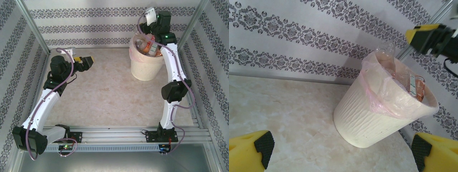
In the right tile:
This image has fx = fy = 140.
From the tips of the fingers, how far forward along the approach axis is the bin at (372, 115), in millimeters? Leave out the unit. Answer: 279
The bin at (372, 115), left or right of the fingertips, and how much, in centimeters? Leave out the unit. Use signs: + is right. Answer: 9.2
